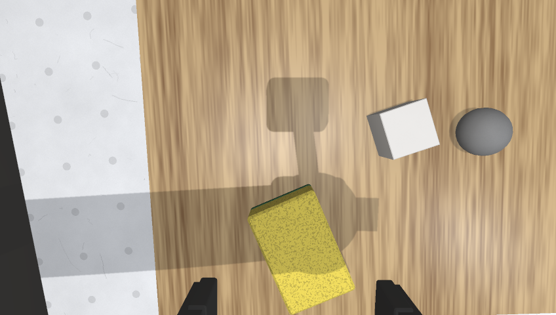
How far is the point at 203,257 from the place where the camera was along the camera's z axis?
11.52 inches

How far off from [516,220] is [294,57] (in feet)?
0.821

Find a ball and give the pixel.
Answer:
(484, 131)

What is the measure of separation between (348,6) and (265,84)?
0.321 ft

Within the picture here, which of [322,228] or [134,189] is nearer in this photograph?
[322,228]

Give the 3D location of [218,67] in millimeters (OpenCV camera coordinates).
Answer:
(-53, -79, 277)

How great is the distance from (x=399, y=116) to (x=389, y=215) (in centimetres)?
9.7

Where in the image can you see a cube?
[403, 129]

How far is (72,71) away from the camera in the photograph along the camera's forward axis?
0.913ft

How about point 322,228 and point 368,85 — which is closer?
point 322,228

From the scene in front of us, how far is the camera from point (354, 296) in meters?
0.295

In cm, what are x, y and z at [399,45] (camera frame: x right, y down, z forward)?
(10.6, -9.8, 27.4)

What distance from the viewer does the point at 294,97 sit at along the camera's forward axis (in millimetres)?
279

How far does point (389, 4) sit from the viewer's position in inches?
10.69

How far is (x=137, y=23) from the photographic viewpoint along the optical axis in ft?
0.900

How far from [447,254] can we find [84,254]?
337 millimetres

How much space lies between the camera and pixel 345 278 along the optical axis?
0.260m

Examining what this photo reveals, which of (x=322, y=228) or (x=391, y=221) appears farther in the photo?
(x=391, y=221)

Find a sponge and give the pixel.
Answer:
[300,249]

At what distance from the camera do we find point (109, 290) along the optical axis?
296 millimetres
